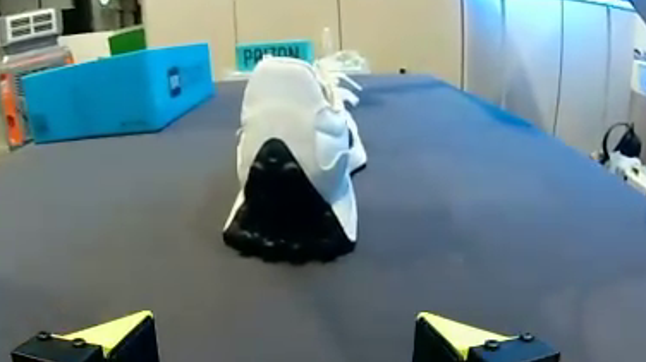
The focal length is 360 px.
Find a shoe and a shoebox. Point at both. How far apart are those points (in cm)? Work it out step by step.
Shoe: at (292, 215), depth ≈ 21.8 cm
Shoebox: at (140, 91), depth ≈ 55.8 cm
Offset across the image ≈ 30.2 cm
Depth offset = 55.8 − 21.8 = 34.0 cm
Total distance = √(offset across the image² + depth offset²) = √(30.2² + 34.0²) = 45.5 cm
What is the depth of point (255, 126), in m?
0.21
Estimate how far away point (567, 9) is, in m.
1.74
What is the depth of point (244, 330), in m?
0.17
